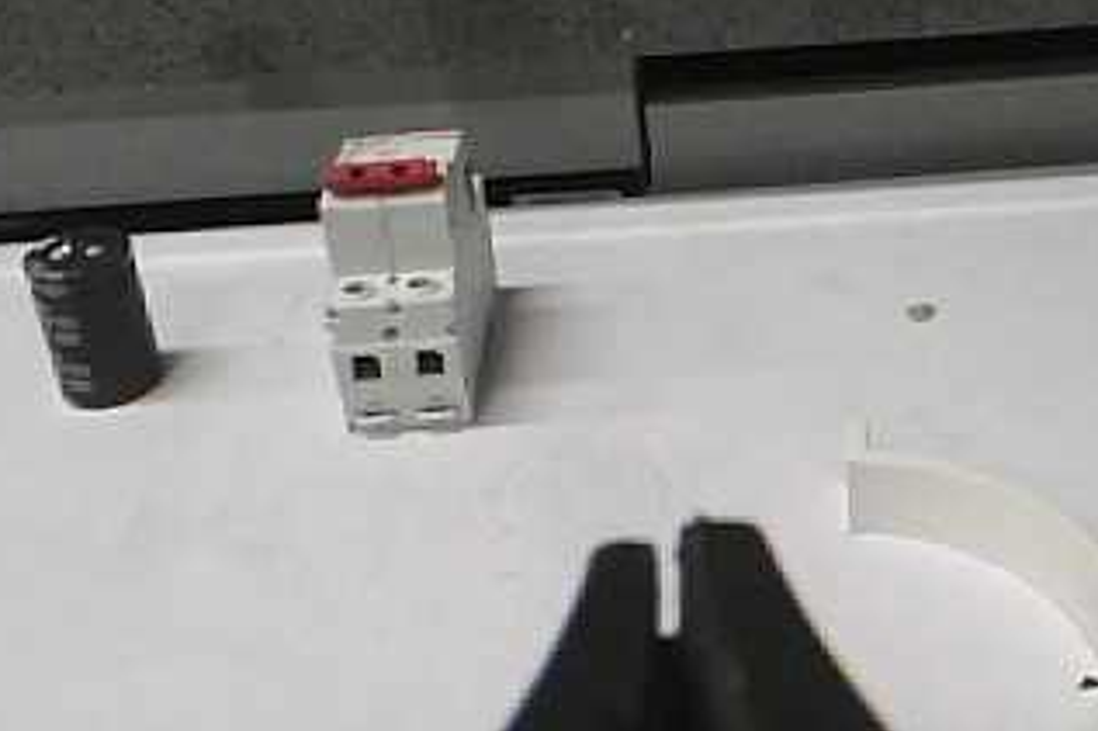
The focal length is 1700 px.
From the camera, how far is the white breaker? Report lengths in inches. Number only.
18.2
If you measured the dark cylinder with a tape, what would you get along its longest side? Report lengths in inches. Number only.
2.0
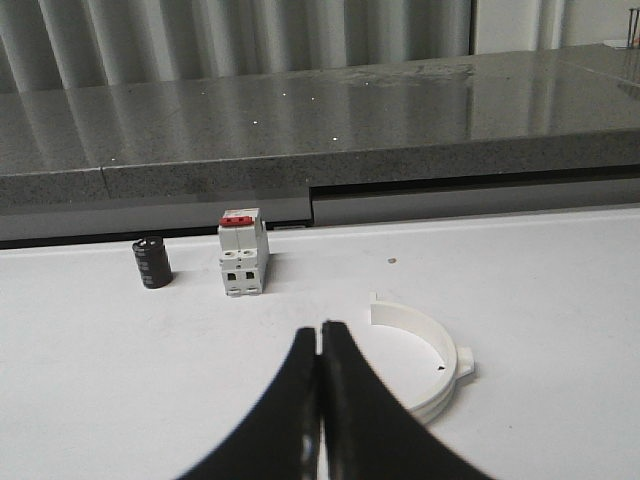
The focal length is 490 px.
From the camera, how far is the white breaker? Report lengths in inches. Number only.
18.2
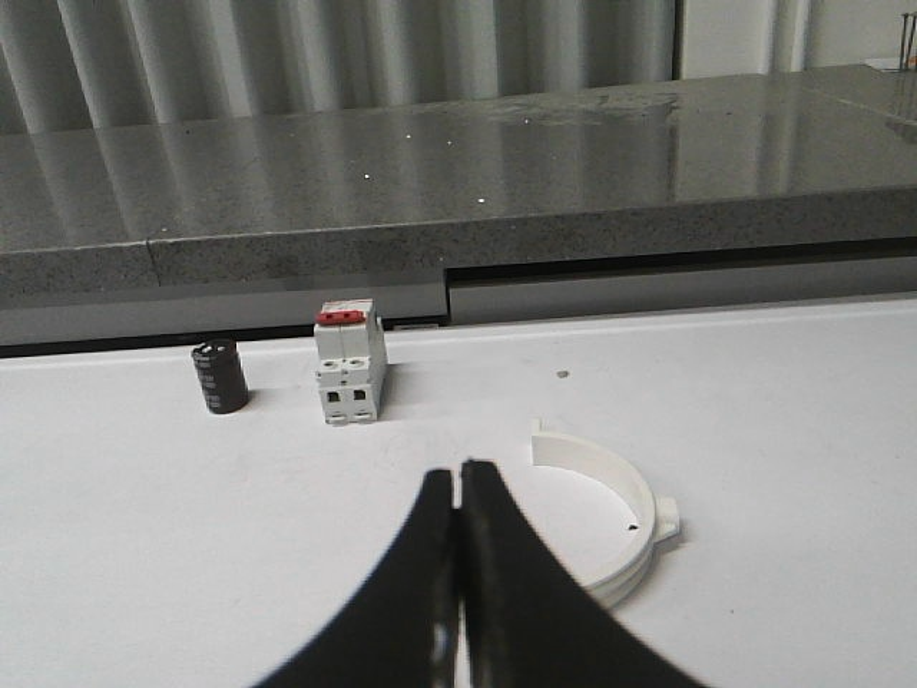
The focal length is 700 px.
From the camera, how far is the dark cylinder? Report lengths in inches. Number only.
19.1
